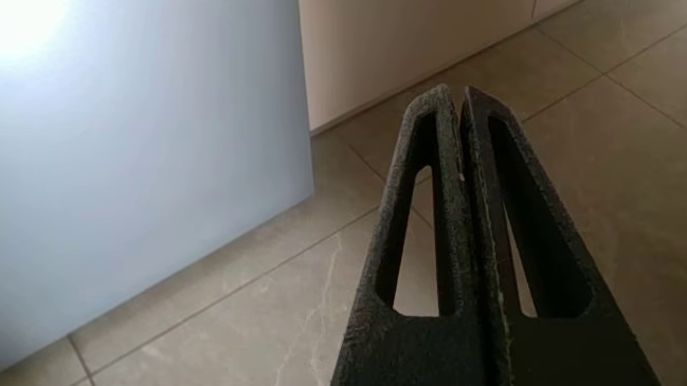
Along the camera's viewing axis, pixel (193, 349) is 44.2 in out.
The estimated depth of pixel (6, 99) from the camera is 31.6 in.
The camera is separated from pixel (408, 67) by 52.4 in.
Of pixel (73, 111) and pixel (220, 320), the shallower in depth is pixel (73, 111).
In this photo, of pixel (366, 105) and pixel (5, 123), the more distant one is pixel (366, 105).
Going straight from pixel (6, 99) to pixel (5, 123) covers 1.3 in.
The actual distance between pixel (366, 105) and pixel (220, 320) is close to 19.2 in.
